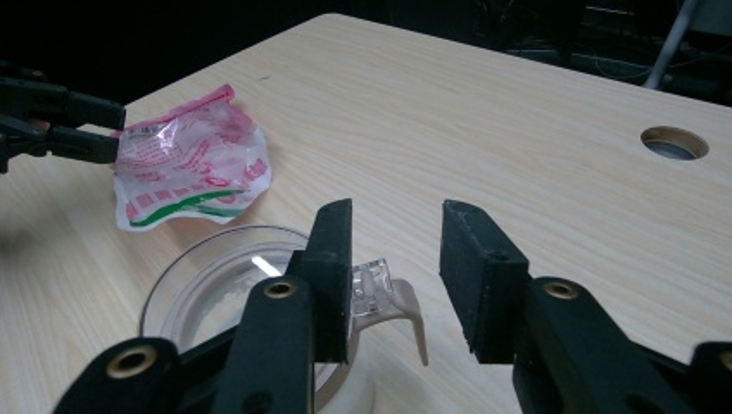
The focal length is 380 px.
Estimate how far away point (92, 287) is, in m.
0.29
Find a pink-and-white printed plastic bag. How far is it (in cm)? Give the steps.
Pixel: (192, 166)
Opposite edges: (118, 200), (264, 136)
Span in pixels = √((264 − 118)² + (200 − 136)²) = 159 px
Physical span ≈ 13.8 cm
Depth = focal length × physical span ÷ span in pixels = 380 × 13.8 ÷ 159 = 33.0 cm
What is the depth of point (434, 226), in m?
0.29
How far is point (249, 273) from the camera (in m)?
0.18
